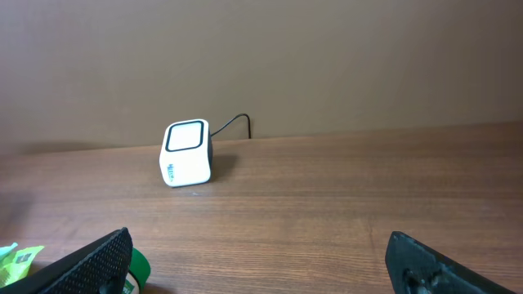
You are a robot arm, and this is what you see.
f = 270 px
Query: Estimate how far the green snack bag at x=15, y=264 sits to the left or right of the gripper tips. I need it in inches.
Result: Something like 10.5 inches left.
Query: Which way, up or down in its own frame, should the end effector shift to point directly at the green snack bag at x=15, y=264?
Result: Shift down.
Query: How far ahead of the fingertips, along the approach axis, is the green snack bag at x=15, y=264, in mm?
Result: Approximately 135 millimeters.
